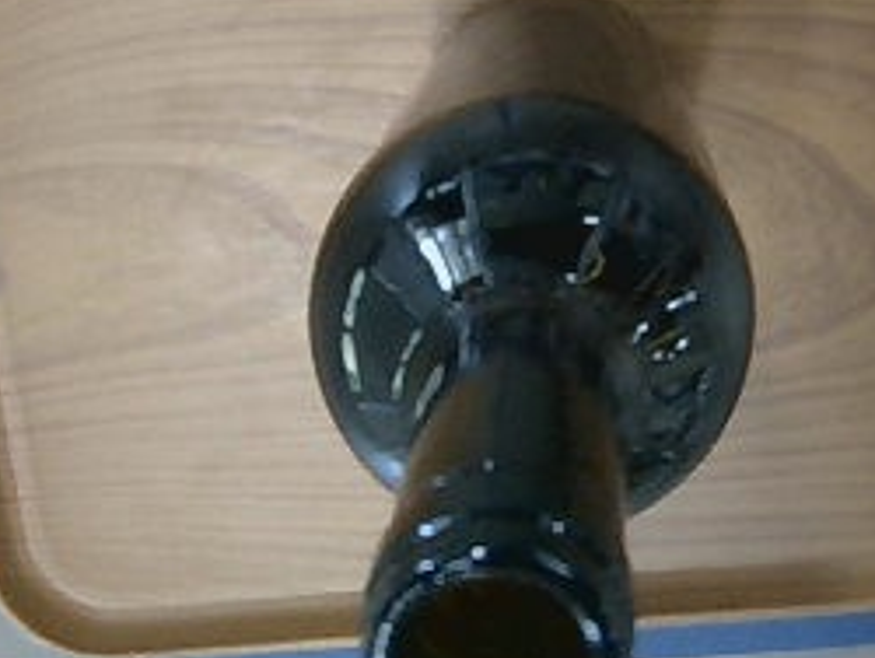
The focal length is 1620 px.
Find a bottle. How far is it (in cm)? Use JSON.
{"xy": [533, 295], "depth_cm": 23.0}
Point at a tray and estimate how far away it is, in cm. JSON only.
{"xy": [159, 22], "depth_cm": 40.3}
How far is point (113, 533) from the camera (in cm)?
43.8
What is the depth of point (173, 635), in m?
0.447
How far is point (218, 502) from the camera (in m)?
0.436
